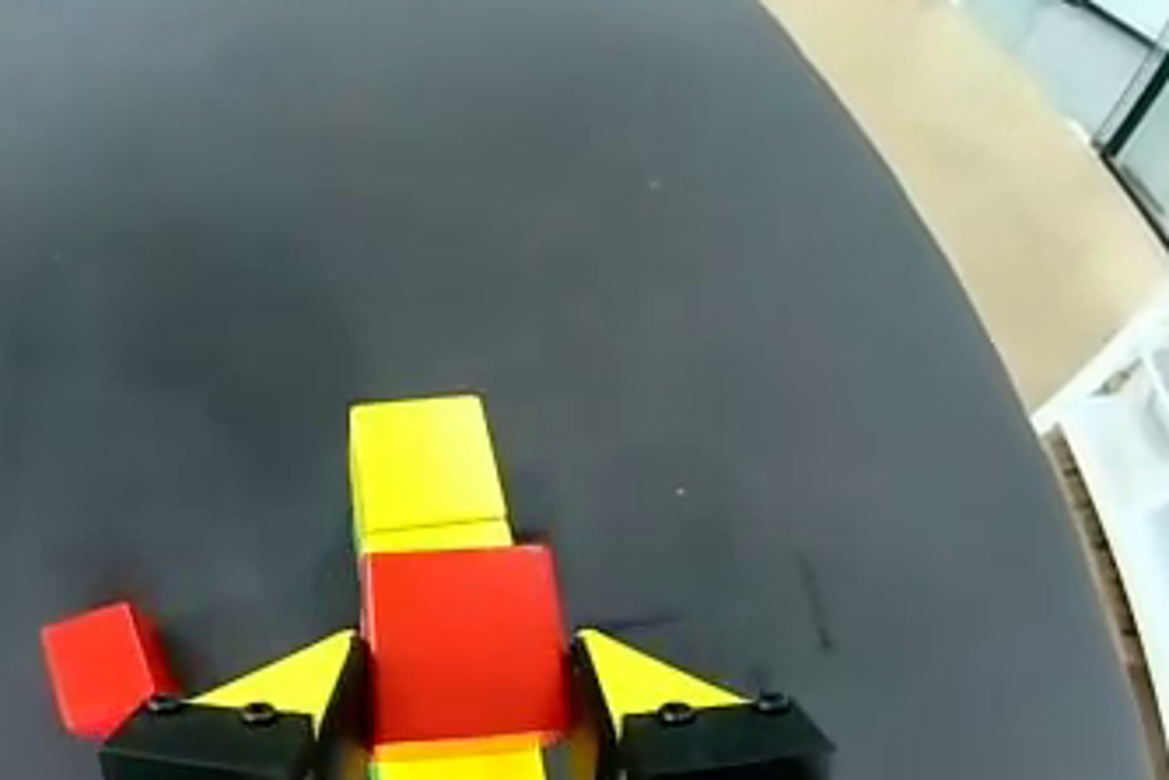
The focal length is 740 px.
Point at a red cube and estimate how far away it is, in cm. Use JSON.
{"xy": [460, 624], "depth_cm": 10.5}
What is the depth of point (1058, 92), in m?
2.818
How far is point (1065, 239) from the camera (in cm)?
198.1
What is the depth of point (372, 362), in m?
0.279
